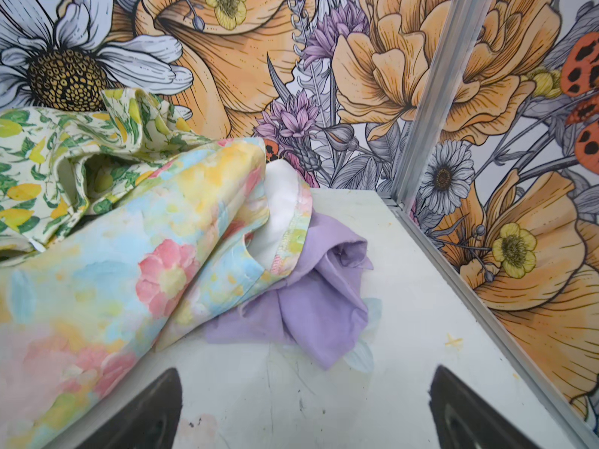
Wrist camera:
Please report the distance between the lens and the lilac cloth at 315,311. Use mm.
191 millimetres.
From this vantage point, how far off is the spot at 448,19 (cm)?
39.6 centimetres.
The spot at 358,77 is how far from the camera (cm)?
42.6 centimetres.
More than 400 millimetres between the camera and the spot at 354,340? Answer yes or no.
No.
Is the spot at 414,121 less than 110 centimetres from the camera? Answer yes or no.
Yes.
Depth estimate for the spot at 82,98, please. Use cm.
39.1 centimetres.
